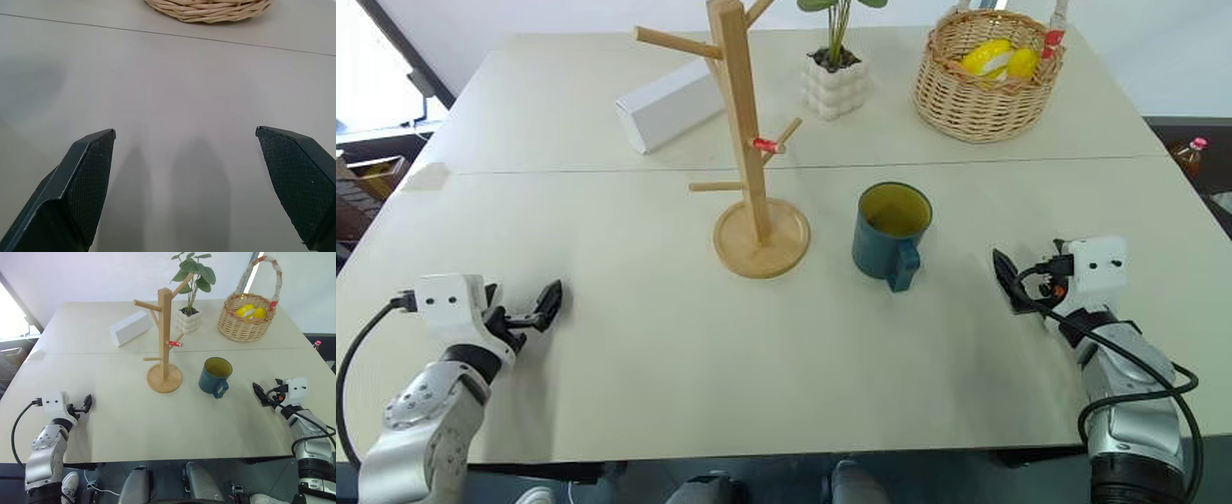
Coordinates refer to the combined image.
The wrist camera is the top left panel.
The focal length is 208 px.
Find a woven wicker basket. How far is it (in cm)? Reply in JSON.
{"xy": [208, 9], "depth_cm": 23.5}
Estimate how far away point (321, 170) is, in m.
0.061
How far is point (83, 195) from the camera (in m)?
0.065
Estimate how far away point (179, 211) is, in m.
0.103
